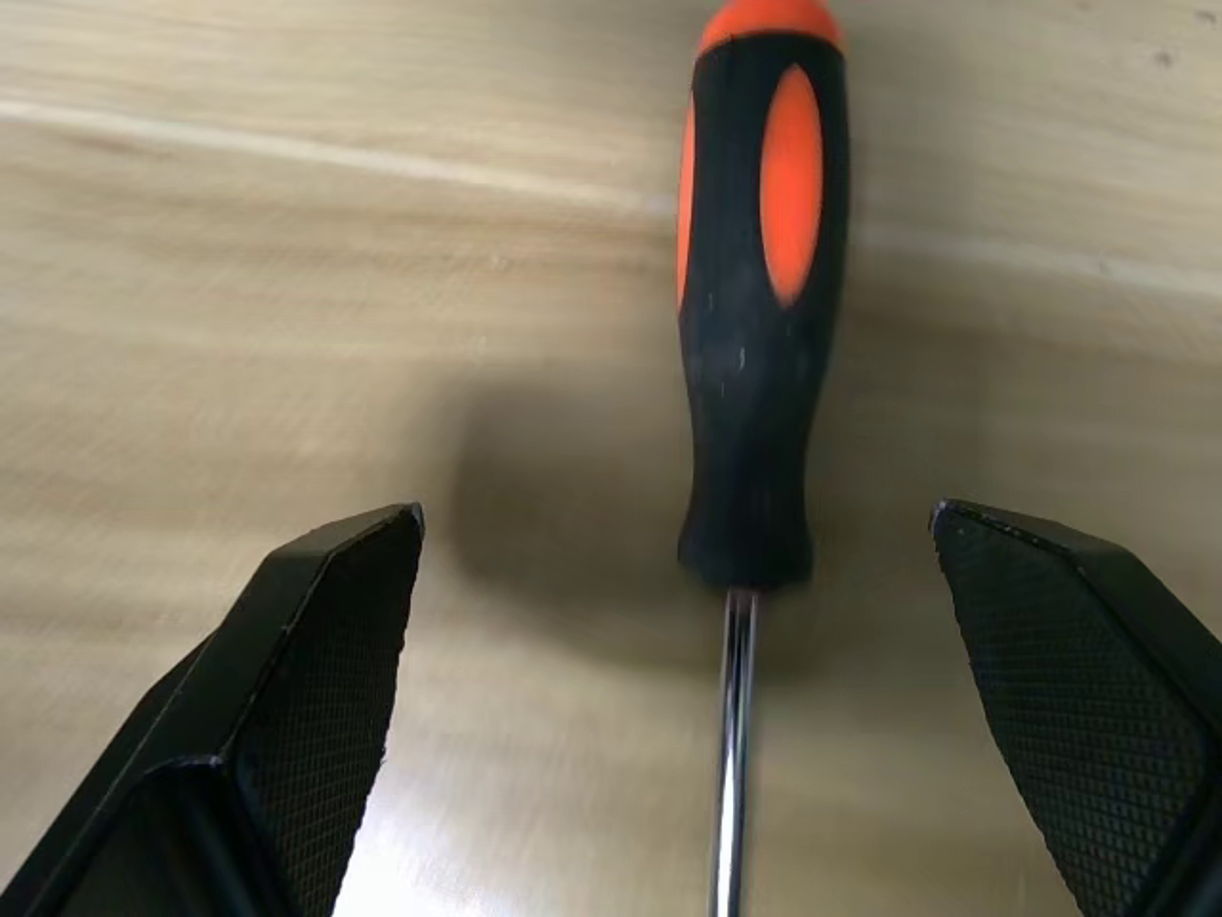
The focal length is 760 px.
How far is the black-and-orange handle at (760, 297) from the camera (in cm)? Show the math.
True size: about 2.3 cm
Opposite edges: (678, 297), (839, 297)
Size in pixels = 839 - 678 = 161 px
Distance = focal length * true size / size in pixels = 760 * 2.3 / 161 = 10.9 cm
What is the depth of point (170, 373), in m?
0.116
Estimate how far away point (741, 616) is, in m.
0.114
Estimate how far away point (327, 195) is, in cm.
12.2
